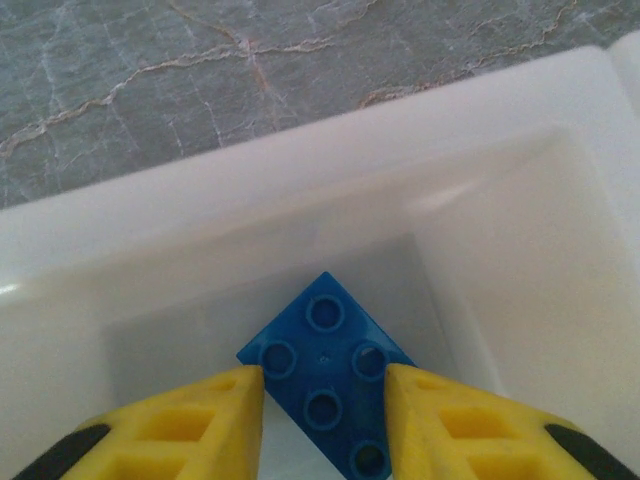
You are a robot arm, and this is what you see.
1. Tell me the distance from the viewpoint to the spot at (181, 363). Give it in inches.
4.5 in.
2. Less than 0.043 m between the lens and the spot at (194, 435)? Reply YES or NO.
NO.
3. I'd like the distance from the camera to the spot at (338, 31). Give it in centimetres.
13.7 cm.
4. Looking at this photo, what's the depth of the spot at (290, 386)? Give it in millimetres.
92 mm.
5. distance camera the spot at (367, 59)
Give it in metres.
0.136 m.
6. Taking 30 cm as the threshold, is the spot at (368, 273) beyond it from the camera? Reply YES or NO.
NO.
